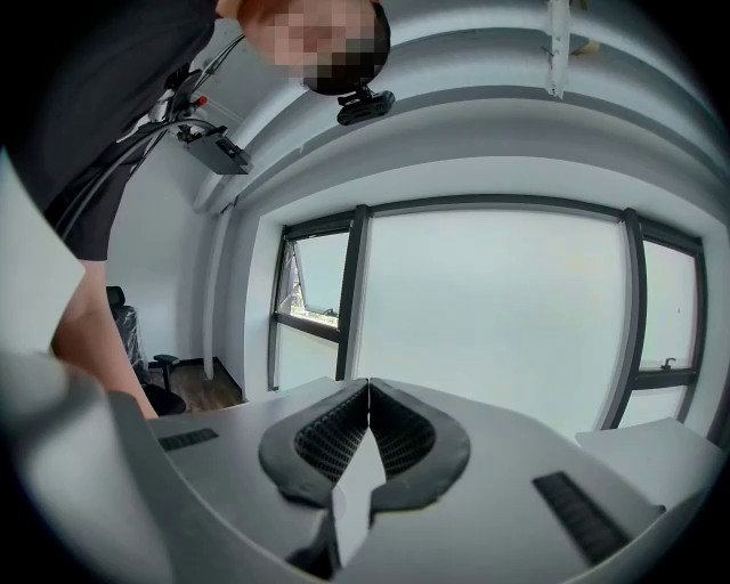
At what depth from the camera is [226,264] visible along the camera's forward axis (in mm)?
1617

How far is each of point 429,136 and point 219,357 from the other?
281.0 centimetres

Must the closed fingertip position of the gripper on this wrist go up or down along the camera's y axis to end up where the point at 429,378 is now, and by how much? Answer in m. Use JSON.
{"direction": "down", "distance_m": 0.411}

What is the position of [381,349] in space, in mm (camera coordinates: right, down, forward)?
(80, 343, 1009)

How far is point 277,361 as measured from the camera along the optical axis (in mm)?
1544

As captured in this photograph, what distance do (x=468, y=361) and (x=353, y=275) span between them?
0.794m

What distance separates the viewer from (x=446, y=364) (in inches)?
32.11

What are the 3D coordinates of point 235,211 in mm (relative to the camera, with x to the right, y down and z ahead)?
(-1489, -913, 1551)

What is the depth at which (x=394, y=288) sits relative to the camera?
99.2 cm

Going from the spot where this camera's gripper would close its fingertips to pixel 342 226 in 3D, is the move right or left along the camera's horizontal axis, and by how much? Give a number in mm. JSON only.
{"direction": "left", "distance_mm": 168}

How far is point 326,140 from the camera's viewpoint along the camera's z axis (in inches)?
29.52

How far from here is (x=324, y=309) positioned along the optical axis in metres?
1.529

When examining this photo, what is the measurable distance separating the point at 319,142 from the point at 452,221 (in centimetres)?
85.6

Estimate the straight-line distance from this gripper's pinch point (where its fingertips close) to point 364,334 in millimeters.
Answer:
990

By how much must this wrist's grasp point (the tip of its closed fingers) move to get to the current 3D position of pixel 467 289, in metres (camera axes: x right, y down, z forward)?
(0.501, -0.071, 0.687)

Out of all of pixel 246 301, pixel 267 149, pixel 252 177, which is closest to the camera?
pixel 267 149

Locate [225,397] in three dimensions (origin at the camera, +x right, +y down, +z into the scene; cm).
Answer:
(-151.9, 111.4, 135.1)

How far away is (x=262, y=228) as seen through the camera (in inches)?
51.56

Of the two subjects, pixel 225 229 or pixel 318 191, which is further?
pixel 225 229

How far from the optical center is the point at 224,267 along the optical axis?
63.15 inches

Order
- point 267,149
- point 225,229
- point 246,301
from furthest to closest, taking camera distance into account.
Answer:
point 225,229
point 246,301
point 267,149

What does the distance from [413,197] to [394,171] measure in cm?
23.5

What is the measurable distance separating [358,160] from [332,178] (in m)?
0.180

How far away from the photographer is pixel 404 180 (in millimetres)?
738

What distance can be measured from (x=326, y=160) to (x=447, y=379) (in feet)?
4.721

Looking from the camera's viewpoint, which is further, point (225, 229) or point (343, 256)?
point (225, 229)

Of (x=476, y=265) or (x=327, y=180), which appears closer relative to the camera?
(x=476, y=265)
